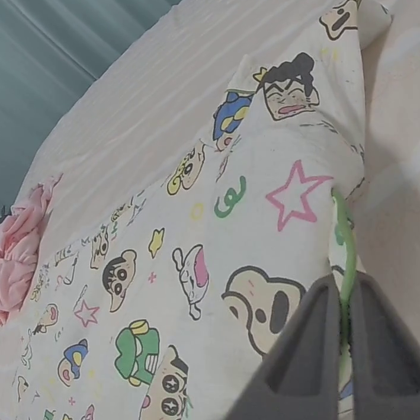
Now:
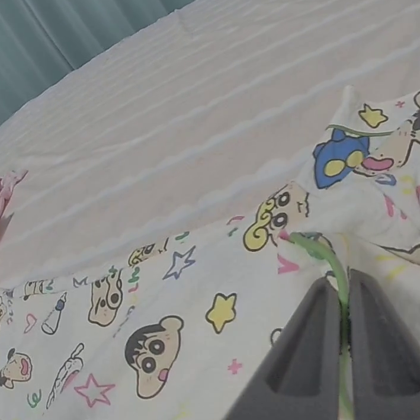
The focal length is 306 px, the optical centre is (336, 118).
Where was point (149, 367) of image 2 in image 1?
[118, 290]
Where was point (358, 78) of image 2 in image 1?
[275, 43]
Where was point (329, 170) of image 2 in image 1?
[223, 126]
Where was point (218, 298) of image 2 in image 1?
[155, 232]
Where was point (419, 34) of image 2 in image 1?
out of view
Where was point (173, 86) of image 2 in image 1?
[160, 78]
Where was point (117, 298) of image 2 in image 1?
[105, 246]
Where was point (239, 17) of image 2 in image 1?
[215, 4]
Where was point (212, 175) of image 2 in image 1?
[168, 145]
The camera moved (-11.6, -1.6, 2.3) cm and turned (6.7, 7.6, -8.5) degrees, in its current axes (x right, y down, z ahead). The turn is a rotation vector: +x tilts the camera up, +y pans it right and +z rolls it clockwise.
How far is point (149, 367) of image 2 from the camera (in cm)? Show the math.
Match in image 1: (118, 290)
Lens distortion: too large to triangulate
Depth ≈ 13.1 cm
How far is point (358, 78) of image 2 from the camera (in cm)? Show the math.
Match in image 1: (275, 43)
Lens distortion: small
Corrected for the turn = (275, 43) rotated by (-6.7, -7.6, 8.5) degrees = (243, 67)
Shift in x = 243 − 358 = -115 px
Pixels from centre = 243 − 336 = -93 px
Depth = (focal length × move right − pixels from centre × move ahead) / shift = (306 × (-11.6) − (-93) × 2.3) / (-115) = (-3549.6 − (-213.9)) / (-115) = -3335.7 / (-115) = 29.0 cm
